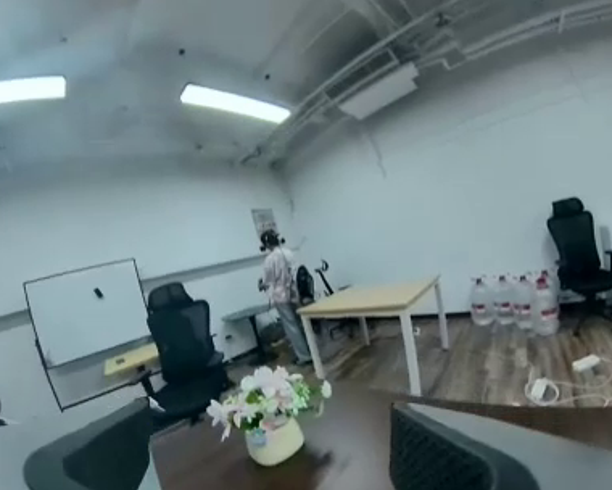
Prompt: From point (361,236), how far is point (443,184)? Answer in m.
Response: 1.34 metres

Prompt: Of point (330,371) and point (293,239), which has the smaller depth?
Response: Point (330,371)

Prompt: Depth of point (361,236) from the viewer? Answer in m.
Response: 3.69 metres

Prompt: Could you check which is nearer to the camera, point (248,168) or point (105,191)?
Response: Point (105,191)

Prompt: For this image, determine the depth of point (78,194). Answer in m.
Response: 2.14 metres

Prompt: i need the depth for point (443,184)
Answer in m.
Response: 2.86 metres

